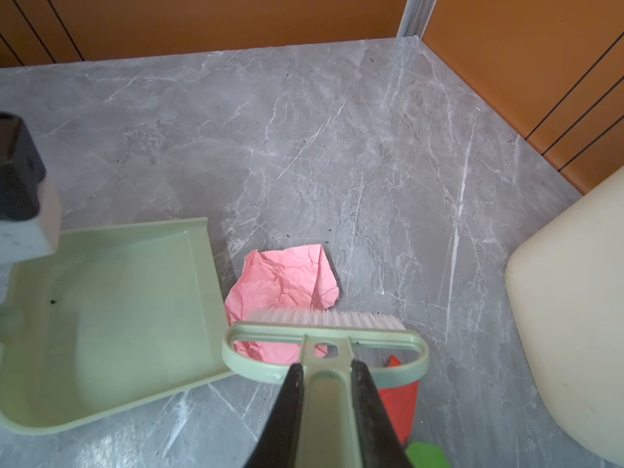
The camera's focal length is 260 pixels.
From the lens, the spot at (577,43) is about 34.4 centimetres away.
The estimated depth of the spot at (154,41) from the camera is 43.0 centimetres.
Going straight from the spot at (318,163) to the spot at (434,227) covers 16.0 centimetres.
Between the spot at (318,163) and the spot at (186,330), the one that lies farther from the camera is the spot at (318,163).
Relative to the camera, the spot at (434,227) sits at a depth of 30.3 centimetres.
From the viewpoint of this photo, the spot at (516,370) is 23.4 centimetres away.
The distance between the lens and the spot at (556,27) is 35.9 centimetres.
